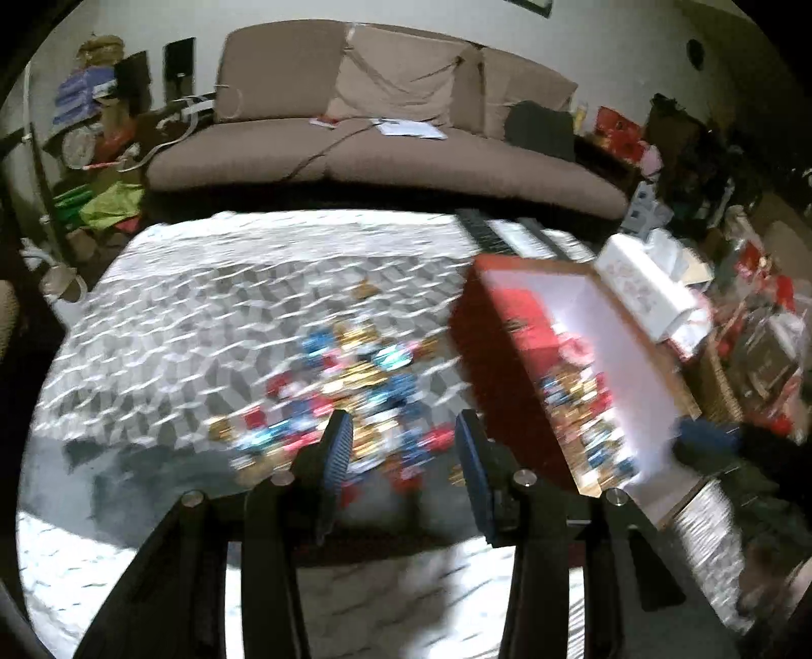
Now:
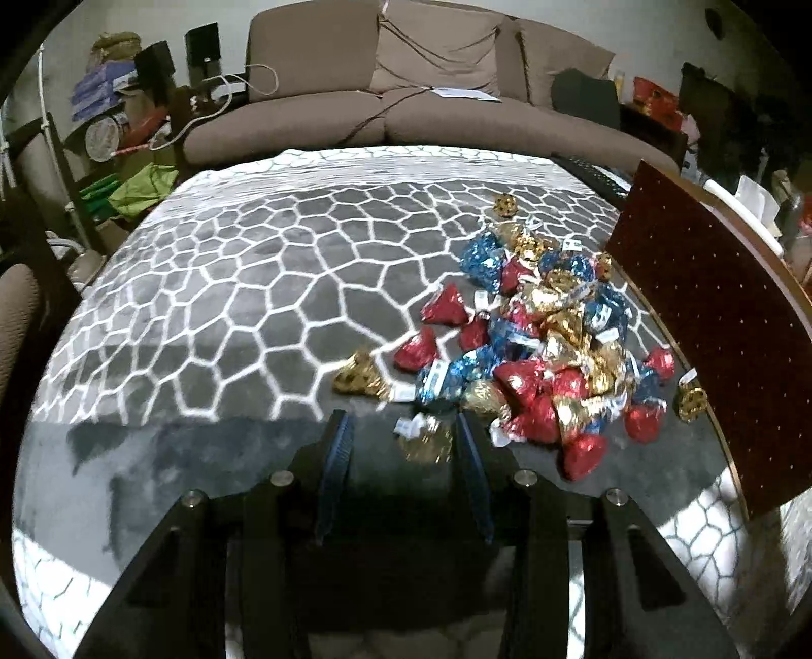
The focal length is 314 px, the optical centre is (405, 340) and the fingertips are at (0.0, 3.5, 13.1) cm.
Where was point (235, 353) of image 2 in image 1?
[159, 407]
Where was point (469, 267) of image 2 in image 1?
[307, 353]
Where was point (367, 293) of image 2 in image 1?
[235, 373]
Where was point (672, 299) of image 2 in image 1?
[480, 379]
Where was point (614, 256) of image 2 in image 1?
[451, 333]
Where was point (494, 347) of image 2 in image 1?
[292, 421]
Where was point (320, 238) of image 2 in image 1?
[218, 320]
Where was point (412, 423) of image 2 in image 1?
[239, 461]
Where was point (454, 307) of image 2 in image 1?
[285, 387]
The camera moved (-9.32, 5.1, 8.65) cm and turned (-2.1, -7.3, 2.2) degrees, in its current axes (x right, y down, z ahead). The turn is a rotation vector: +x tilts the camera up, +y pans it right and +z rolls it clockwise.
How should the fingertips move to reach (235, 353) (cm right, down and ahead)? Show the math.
Match in image 1: (159, 407)
Lens distortion: too large to triangulate
Depth by eye ≈ 15.0 cm
Right of the camera ≈ -9.1 cm
Down from the camera ≈ 0.7 cm
Offset = (right, down, depth) - fingertips = (-9.1, 0.7, 15.0) - (0.0, 3.5, 13.1) = (-9.1, -2.8, 1.9) cm
Between the fingers? no
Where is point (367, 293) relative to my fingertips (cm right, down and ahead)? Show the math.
Match in image 1: (235, 373)
Lens distortion: too large to triangulate
Depth by eye ≈ 18.1 cm
Right of the camera = (x - centre x) × depth / focal length = (367 - 405) × 18.1 / 314 = -2.2 cm
Down from the camera = (y - centre y) × depth / focal length = (293 - 340) × 18.1 / 314 = -2.7 cm
Offset = (right, down, depth) - fingertips = (-2.2, -2.7, 18.1) - (0.0, 3.5, 13.1) = (-2.2, -6.2, 5.0) cm
Between the fingers? no
